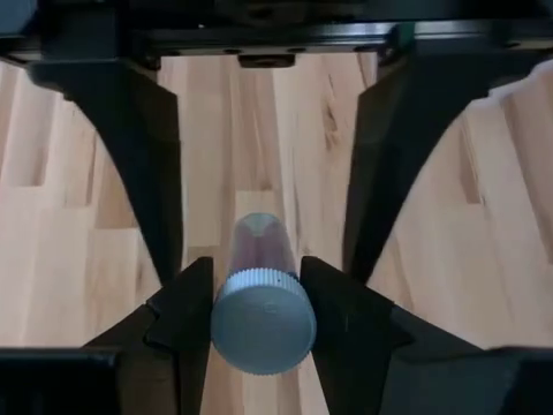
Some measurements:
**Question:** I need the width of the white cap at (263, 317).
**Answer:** Approx. 2.4 centimeters

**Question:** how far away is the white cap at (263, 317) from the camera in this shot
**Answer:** Approx. 8.8 centimeters

